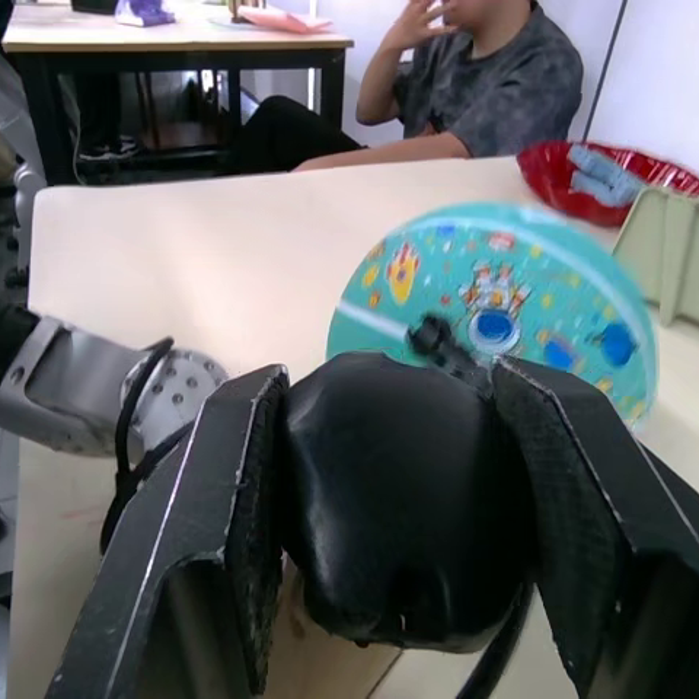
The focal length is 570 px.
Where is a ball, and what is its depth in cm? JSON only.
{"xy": [508, 293], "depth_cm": 24.7}
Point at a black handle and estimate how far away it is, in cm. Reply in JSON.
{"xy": [401, 494], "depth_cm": 7.2}
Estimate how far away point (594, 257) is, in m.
0.26
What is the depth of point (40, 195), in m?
0.63
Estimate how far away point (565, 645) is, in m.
0.07
